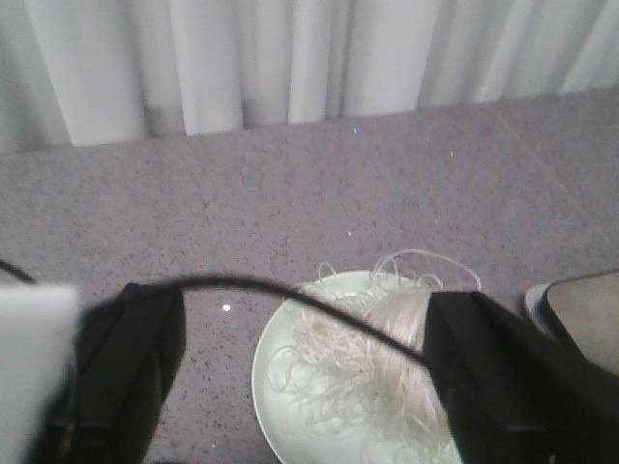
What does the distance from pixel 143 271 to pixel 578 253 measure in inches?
16.87

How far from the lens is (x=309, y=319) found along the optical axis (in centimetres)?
35.4

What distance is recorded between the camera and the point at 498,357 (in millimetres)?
85

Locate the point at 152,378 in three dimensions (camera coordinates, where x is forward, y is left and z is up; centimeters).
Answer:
(8.4, 2.8, -3.0)

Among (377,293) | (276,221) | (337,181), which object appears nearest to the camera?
(377,293)

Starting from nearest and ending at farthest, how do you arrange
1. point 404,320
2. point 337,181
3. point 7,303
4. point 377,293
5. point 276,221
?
point 7,303
point 404,320
point 377,293
point 276,221
point 337,181

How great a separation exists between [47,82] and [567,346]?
585 mm

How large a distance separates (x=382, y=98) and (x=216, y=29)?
225mm

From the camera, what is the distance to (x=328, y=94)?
2.044ft

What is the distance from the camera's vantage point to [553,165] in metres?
0.58

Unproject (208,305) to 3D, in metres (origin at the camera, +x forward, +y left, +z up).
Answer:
(0.423, 0.091, -0.085)

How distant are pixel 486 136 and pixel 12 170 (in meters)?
0.57

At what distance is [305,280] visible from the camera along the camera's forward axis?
44.6cm

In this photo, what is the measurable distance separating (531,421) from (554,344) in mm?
16

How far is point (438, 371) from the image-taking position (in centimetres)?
9.6

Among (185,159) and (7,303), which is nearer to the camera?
(7,303)

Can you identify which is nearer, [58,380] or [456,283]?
[58,380]

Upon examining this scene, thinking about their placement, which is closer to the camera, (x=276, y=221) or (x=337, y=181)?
(x=276, y=221)

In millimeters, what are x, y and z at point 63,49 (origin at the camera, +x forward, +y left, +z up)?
(489, 252, 164)

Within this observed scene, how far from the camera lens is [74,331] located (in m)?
0.07

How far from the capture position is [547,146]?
61.1cm

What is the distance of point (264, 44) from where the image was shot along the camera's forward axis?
0.57 meters
